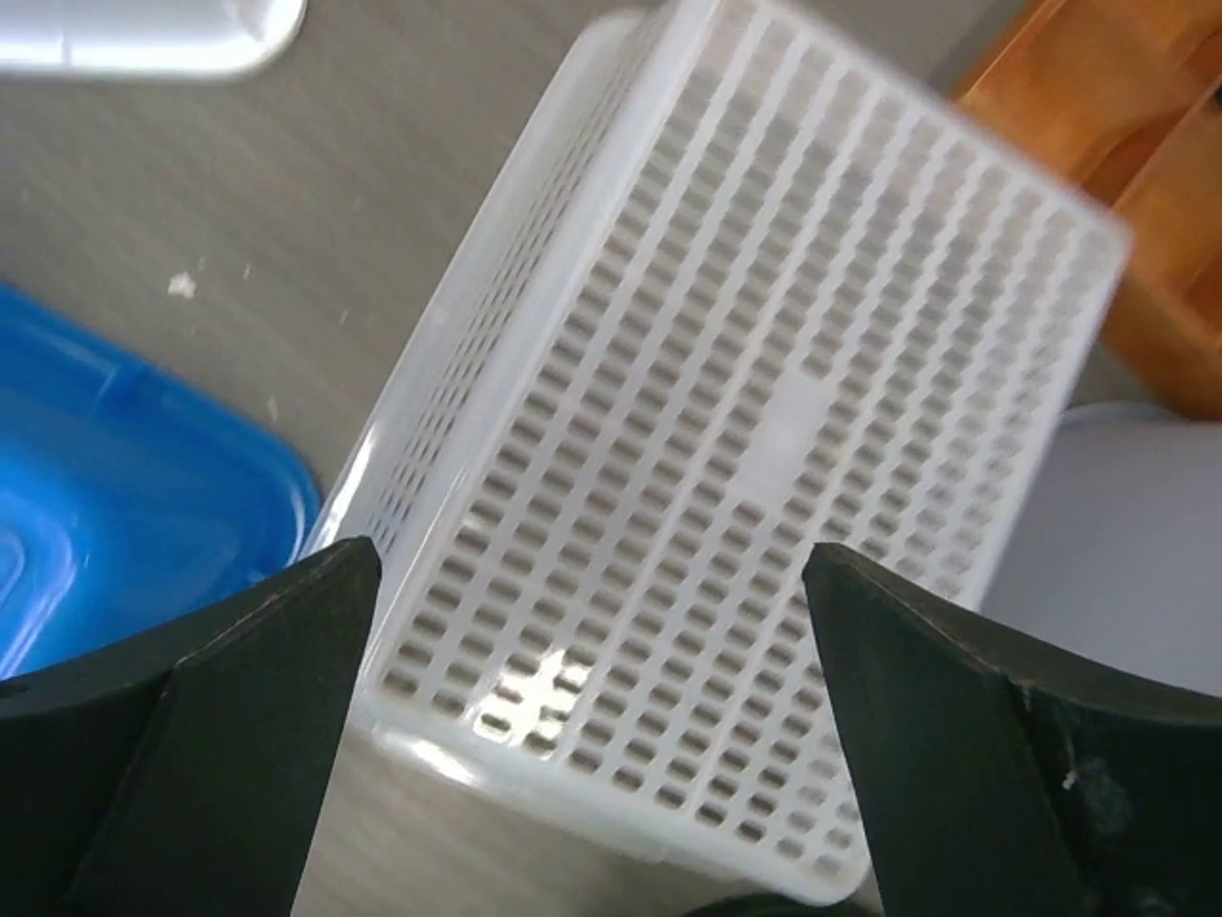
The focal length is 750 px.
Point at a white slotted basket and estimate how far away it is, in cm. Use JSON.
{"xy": [757, 314], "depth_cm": 25.0}
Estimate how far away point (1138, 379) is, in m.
0.401
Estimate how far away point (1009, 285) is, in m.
0.264
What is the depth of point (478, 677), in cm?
23.0
